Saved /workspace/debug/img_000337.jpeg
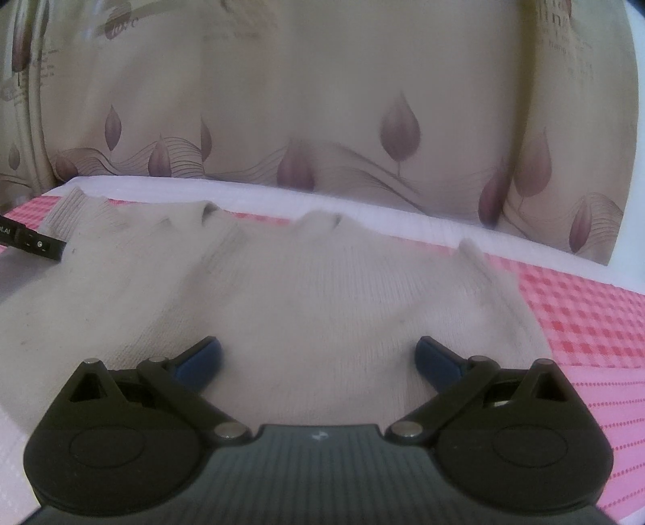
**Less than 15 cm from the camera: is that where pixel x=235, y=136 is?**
no

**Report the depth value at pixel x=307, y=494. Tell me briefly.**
About 3.8 cm.

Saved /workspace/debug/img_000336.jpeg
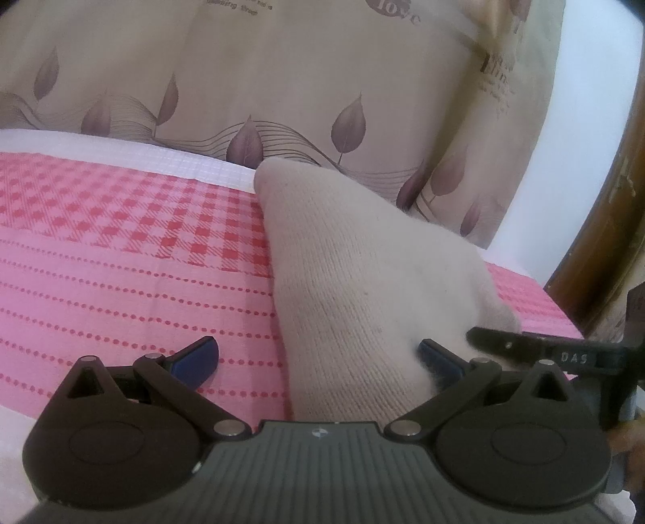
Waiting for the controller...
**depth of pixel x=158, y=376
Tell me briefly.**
7.7 cm from the camera.

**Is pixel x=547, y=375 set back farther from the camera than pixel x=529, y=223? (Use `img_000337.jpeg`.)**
no

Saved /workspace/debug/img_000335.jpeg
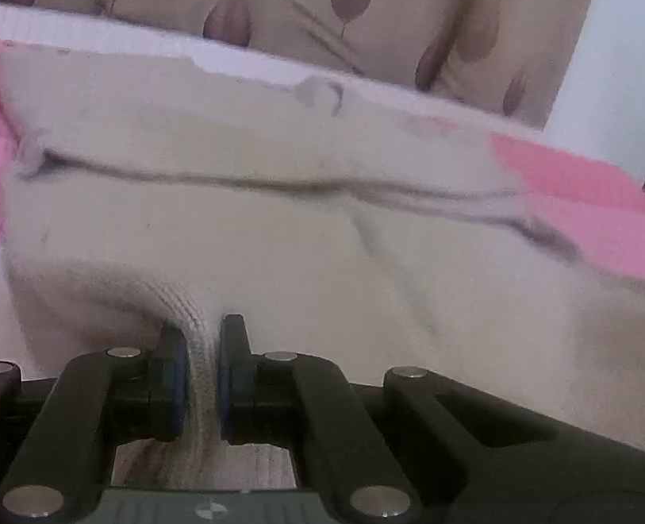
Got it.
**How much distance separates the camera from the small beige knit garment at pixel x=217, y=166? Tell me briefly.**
Depth: 37.0 cm.

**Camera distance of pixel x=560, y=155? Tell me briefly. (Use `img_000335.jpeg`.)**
Somewhere near 80.3 cm.

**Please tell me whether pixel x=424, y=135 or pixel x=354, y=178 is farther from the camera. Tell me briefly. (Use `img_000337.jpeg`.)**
pixel x=354, y=178

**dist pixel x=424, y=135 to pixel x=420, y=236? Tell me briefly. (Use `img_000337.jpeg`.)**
~13.7 cm

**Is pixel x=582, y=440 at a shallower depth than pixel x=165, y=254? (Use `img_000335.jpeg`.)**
yes

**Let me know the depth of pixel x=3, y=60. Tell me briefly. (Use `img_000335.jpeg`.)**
Looks like 36.5 cm.

